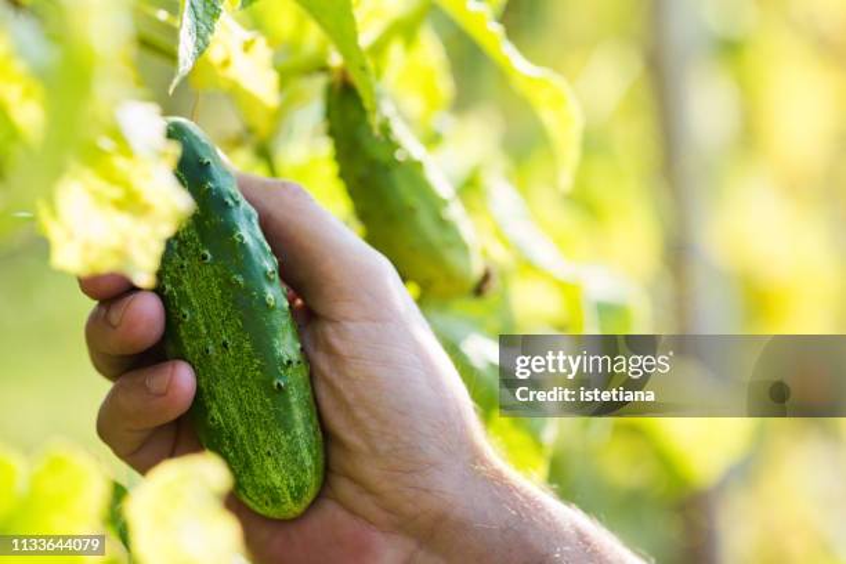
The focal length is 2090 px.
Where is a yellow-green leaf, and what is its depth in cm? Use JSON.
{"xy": [118, 202], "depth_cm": 51.2}
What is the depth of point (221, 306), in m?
0.656
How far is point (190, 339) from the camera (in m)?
0.663
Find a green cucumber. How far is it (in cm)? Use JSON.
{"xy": [239, 339], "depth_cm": 65.7}
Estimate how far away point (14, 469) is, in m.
0.543
